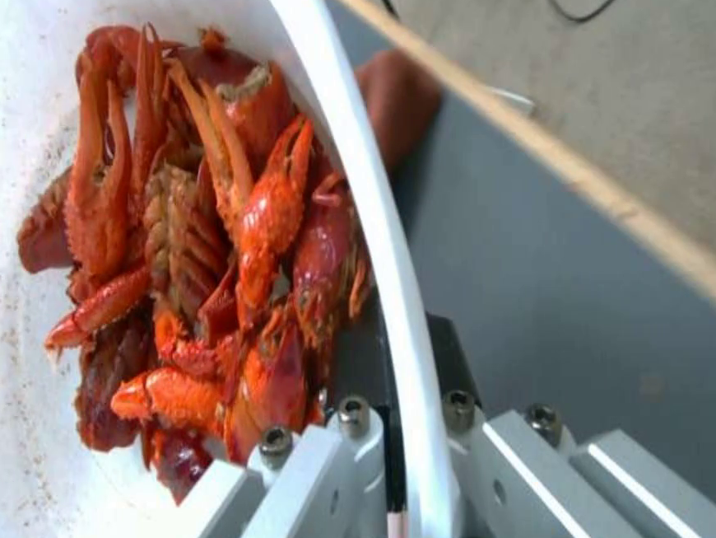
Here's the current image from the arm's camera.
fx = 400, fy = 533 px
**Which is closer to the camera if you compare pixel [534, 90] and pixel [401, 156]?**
pixel [401, 156]

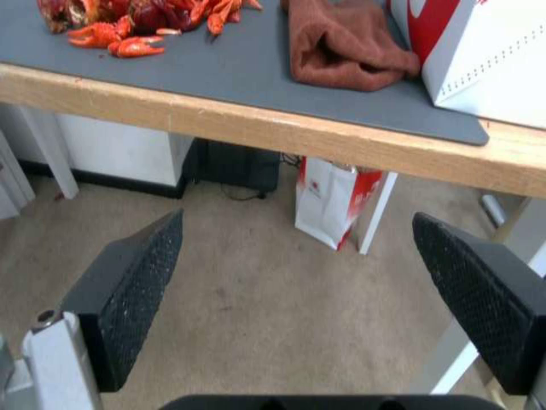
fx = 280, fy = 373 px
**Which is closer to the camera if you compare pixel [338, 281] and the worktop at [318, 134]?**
worktop at [318, 134]

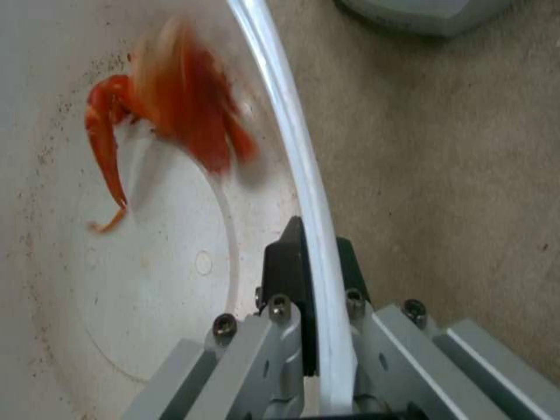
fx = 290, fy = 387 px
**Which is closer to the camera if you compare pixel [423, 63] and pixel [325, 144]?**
pixel [423, 63]

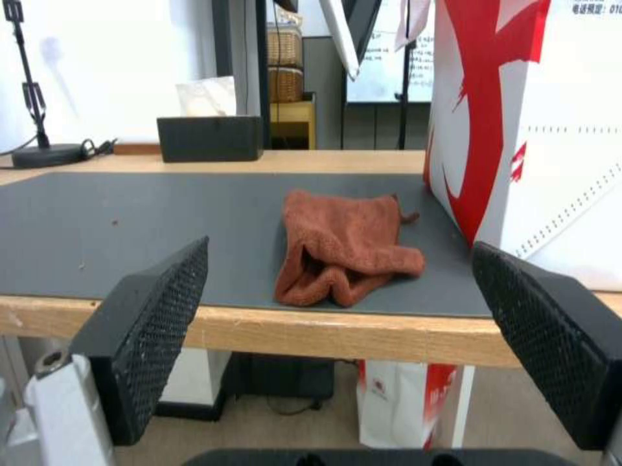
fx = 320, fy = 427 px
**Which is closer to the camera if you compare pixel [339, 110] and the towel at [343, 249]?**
towel at [343, 249]

